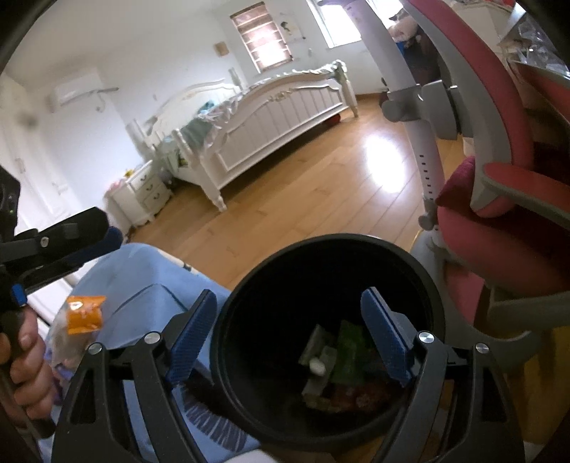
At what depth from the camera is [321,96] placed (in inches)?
73.42

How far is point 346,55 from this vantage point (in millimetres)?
2391

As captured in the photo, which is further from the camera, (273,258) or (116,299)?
(273,258)

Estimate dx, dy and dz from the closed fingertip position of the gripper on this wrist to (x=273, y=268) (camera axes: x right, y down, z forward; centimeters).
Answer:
(-2.0, 1.1, 20.5)

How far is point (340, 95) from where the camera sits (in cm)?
200.5

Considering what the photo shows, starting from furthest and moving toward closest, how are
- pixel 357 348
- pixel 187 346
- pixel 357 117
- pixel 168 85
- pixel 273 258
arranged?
pixel 168 85 → pixel 357 117 → pixel 357 348 → pixel 273 258 → pixel 187 346

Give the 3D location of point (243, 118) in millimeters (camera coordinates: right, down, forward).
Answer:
(-326, -903, 1475)

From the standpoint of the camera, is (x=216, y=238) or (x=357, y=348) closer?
(x=357, y=348)

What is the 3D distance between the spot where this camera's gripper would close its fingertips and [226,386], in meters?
0.16

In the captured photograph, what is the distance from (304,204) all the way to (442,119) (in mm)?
1032

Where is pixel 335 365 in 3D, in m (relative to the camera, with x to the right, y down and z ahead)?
(0.099, 0.258, 0.381)

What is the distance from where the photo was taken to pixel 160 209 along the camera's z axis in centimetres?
247.2

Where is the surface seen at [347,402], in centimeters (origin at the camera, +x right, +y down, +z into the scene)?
(11.5, 30.9, 31.5)

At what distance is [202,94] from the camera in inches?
111.03

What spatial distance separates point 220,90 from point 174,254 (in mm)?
3005

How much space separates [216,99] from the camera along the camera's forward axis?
2978 mm

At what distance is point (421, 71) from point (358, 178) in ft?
5.12

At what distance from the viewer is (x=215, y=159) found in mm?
1455

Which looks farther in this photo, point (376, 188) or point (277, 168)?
point (277, 168)

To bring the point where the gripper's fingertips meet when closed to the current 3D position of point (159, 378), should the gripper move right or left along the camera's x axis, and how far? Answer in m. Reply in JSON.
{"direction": "left", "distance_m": 0.043}

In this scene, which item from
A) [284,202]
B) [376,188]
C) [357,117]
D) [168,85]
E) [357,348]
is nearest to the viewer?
[357,348]

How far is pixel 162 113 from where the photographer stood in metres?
2.58

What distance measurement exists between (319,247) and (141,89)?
12.343 feet

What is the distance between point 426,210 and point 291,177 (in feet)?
3.96

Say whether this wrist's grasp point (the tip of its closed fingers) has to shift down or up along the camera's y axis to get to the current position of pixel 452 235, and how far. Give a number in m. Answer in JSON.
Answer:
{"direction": "up", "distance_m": 0.039}

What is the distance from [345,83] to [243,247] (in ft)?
6.99

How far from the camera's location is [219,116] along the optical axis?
4.280ft
